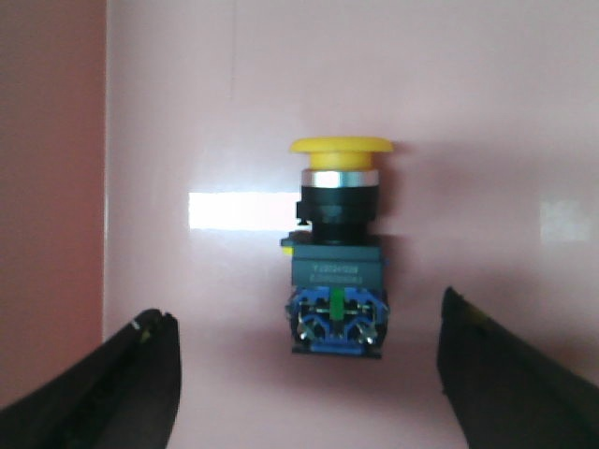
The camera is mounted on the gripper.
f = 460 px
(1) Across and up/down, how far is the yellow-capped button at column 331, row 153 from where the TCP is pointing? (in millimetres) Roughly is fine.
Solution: Slide 9 mm to the right and 34 mm up.
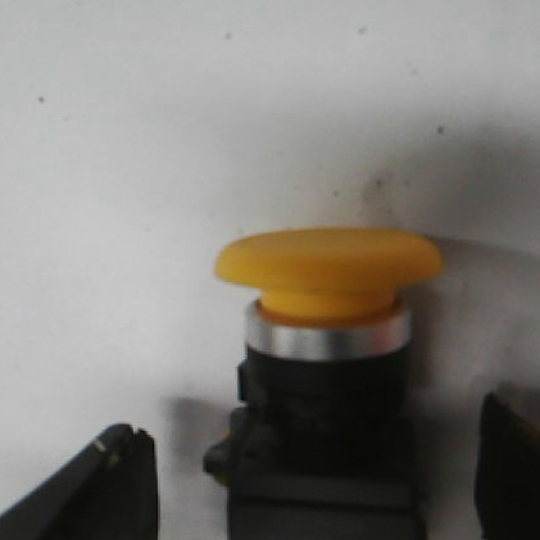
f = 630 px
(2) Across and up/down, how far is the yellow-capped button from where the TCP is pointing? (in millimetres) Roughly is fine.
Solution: Slide 3 mm to the right and 41 mm up.
